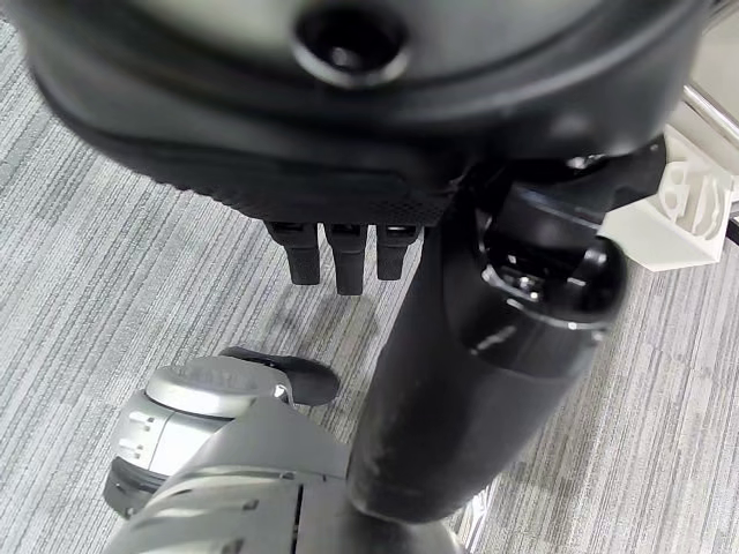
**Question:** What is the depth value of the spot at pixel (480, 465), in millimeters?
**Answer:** 85 mm.

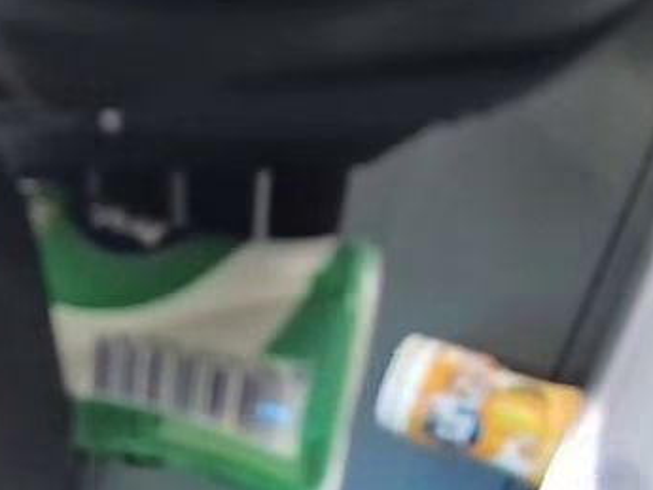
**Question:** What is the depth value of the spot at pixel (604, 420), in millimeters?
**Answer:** 194 mm.

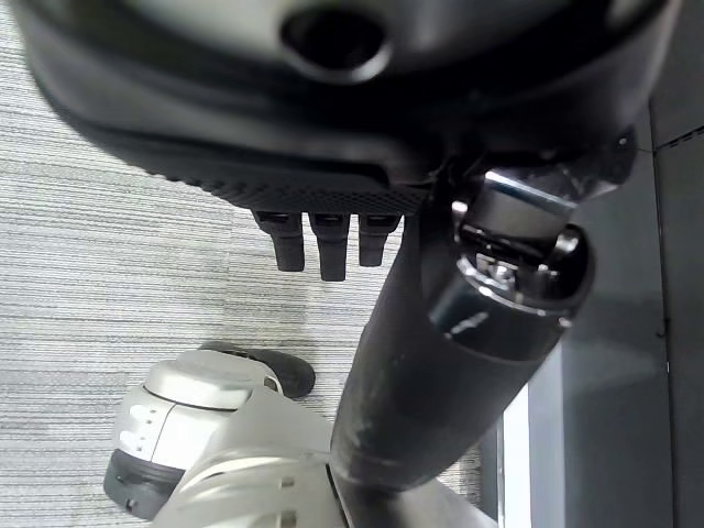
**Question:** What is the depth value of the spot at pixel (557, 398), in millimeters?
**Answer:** 524 mm.

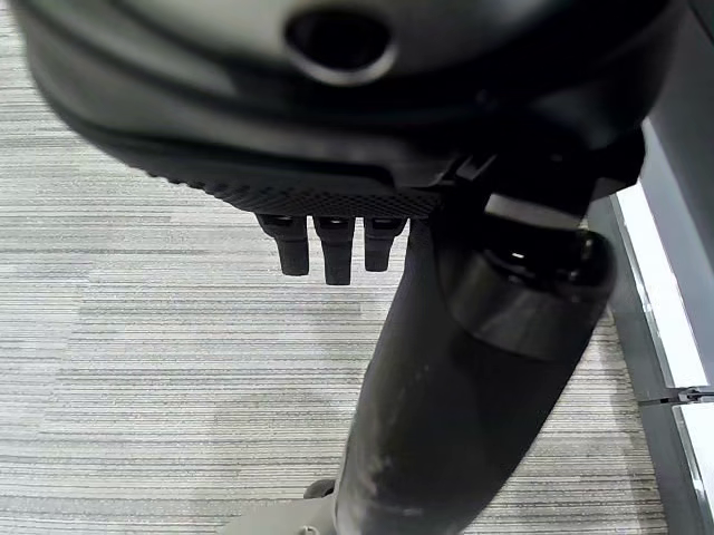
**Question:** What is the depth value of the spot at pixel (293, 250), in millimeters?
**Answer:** 158 mm.

